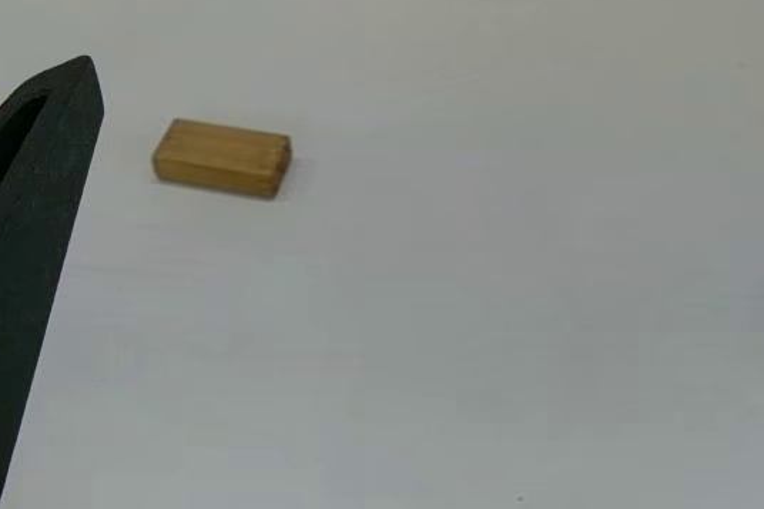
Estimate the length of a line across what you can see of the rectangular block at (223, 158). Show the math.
Actual span ~ 6.1 cm
Edge pixels: (156, 148), (288, 169)
Span in pixels = sqrt((288 - 156)**2 + (169 - 148)**2) = 134 px
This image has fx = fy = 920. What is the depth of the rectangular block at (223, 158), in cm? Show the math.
Distance from the camera = focal length * actual span / span in pixels = 920 * 6.1 / 134 = 41.9 cm
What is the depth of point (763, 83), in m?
0.47
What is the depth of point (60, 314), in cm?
35.7
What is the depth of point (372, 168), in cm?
42.3
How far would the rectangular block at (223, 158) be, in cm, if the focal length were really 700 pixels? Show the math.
Distance from the camera = focal length * actual span / span in pixels = 700 * 6.1 / 134 = 31.9 cm
